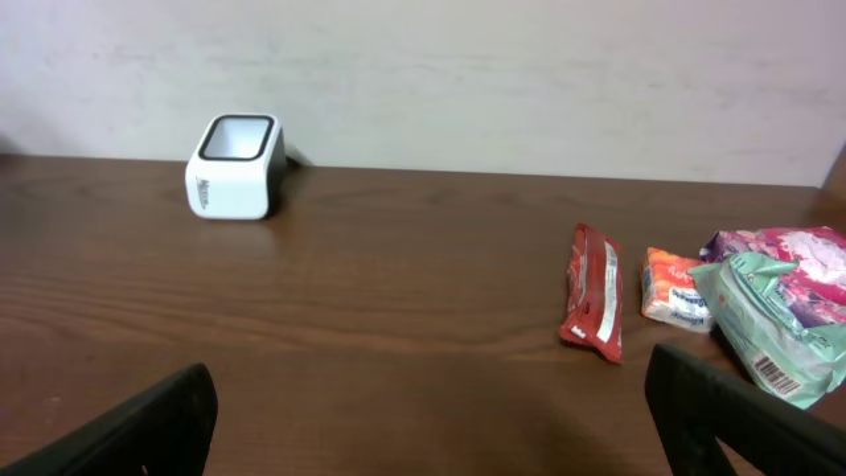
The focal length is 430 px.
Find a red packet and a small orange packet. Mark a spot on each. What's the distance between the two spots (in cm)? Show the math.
Red packet: pixel (595, 291), depth ≈ 35.3 cm
Small orange packet: pixel (677, 287), depth ≈ 35.7 cm
Offset in the image plane ≈ 7.1 cm
Depth offset = 35.7 - 35.3 = 0.4 cm
Total distance = √(offset in the image plane² + depth offset²) = √(7.1² + 0.4²) = 7.1 cm
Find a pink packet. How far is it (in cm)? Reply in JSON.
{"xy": [780, 247], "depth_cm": 35.7}
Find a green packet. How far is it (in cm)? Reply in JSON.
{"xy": [760, 324], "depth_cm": 28.8}
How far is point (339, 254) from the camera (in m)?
0.433
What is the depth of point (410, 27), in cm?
51.8
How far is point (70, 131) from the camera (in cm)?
60.5
